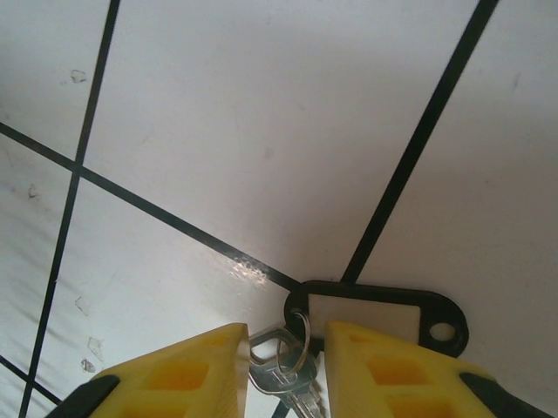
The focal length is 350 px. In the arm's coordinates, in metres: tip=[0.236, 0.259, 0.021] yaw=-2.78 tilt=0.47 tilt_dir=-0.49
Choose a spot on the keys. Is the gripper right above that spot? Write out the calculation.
Keys: at (290, 373)
Going straight down, the gripper lands at: (296, 324)
Error right in the picture ≈ -0.002 m
Error up in the picture ≈ -0.017 m
Picture right, in the arm's axes = (cos(yaw), sin(yaw)) = (cos(-2.78), sin(-2.78)) = (-0.935, -0.354)
Picture up, in the arm's axes = (-sin(yaw), cos(yaw)) = (0.354, -0.935)
Move = error right * picture right + error up * picture up = -0.002 * (-0.935, -0.354) + (-0.017) * (0.354, -0.935) = (-0.004, 0.017) m
Target = tip + move = (0.236, 0.259) + (-0.004, 0.017) = (0.232, 0.276) m
Length of the move = sqrt((-0.004)^2 + 0.017^2) = 0.017 m
Lined up (within 0.02 m)? 0.017 < 0.02, so yes
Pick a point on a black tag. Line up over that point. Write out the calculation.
Black tag: at (384, 317)
Going straight down, the gripper lands at: (296, 324)
Error right in the picture ≈ 0.025 m
Error up in the picture ≈ 0.004 m
Picture right, in the arm's axes = (cos(yaw), sin(yaw)) = (cos(-2.78), sin(-2.78)) = (-0.935, -0.354)
Picture up, in the arm's axes = (-sin(yaw), cos(yaw)) = (0.354, -0.935)
Move = error right * picture right + error up * picture up = 0.025 * (-0.935, -0.354) + 0.004 * (0.354, -0.935) = (-0.022, -0.013) m
Target = tip + move = (0.236, 0.259) + (-0.022, -0.013) = (0.214, 0.246) m
Length of the move = sqrt((-0.022)^2 + (-0.013)^2) = 0.026 m
Lined up already (within 0.02 m)? 0.026 >= 0.02, so no
